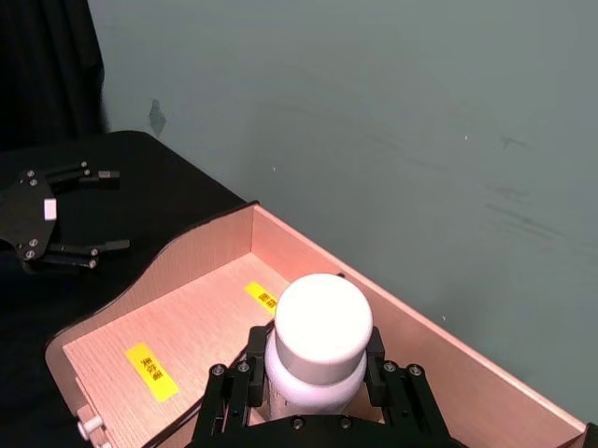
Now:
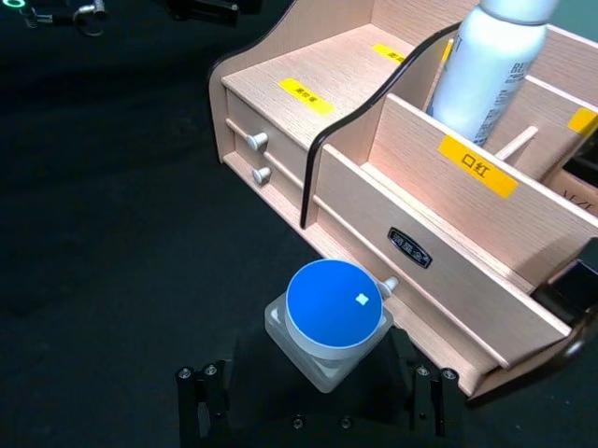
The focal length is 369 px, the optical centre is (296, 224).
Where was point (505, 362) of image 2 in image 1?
out of view
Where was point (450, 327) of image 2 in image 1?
out of view
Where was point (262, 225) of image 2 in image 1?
out of view
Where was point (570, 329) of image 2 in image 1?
out of view
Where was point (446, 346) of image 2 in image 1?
out of view
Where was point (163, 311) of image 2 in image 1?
out of view
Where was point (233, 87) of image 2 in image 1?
[71, 361]
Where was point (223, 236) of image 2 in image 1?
out of view
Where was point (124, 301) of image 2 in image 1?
out of view
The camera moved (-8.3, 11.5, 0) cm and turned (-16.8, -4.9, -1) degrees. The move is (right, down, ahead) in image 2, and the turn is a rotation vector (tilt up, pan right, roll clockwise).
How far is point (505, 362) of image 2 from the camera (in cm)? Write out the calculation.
Same point in image 1: out of view, so can't triangulate
Depth by eye ≈ 19.8 cm
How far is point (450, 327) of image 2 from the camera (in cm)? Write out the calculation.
Same point in image 1: out of view, so can't triangulate
Depth by eye ≈ 22.7 cm
